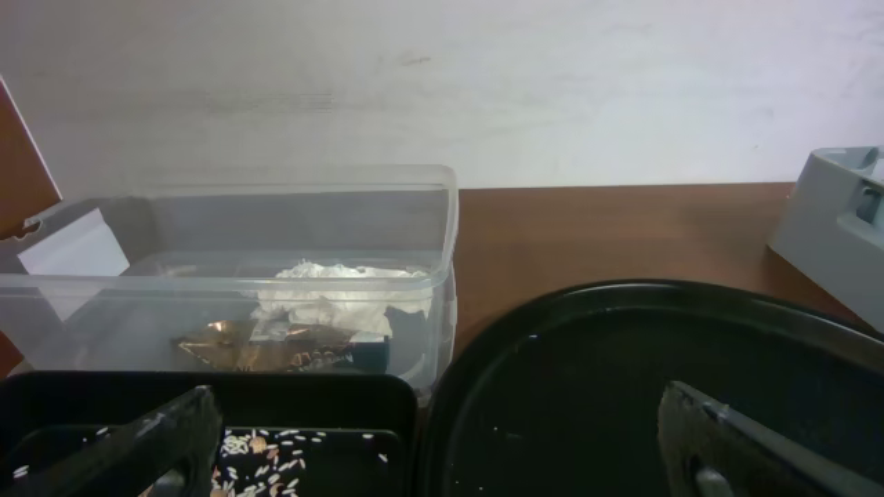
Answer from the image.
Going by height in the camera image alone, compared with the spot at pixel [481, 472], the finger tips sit higher.
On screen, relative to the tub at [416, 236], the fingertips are lower.
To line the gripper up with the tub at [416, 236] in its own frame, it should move 27 mm left and 112 mm down.
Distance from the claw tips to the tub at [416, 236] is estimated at 354 mm.
